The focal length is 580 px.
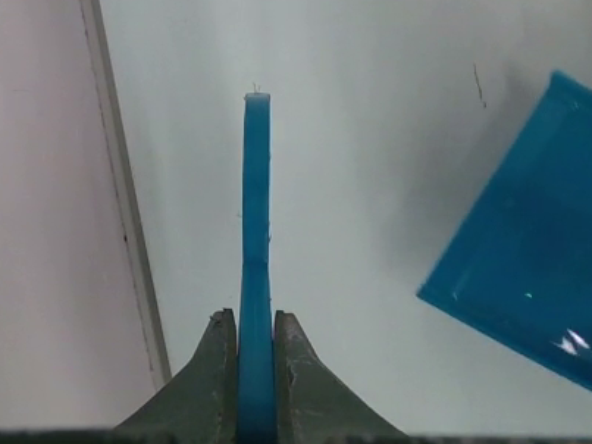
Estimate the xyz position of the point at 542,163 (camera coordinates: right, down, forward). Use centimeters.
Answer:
(12.3, -2.9, 29.2)

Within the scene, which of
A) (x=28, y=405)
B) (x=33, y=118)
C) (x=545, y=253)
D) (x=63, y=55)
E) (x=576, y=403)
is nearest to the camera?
(x=545, y=253)

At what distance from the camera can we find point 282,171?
376mm

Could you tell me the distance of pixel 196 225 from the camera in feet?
1.32

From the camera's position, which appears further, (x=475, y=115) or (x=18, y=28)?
(x=18, y=28)

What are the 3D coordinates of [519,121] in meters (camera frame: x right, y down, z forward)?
(0.123, -0.055, 0.324)

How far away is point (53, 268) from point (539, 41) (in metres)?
0.34

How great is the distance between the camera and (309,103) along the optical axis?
368mm

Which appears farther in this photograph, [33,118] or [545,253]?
[33,118]

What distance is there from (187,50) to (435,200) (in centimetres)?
19.7

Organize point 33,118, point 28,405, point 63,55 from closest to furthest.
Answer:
point 28,405 → point 33,118 → point 63,55

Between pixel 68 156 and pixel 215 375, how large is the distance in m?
0.37

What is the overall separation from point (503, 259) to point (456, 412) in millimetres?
112

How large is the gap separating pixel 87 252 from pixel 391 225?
230mm

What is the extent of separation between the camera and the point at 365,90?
0.35 meters

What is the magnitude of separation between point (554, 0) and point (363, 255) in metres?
0.17

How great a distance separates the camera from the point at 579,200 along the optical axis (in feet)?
0.93

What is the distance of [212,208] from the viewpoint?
0.40 m

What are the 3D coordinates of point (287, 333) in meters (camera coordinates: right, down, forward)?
(-0.002, 0.023, 0.117)

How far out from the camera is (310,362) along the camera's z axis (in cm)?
10.3

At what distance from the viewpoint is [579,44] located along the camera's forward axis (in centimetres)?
31.2

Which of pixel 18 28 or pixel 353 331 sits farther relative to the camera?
pixel 18 28

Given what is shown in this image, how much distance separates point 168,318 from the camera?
414mm
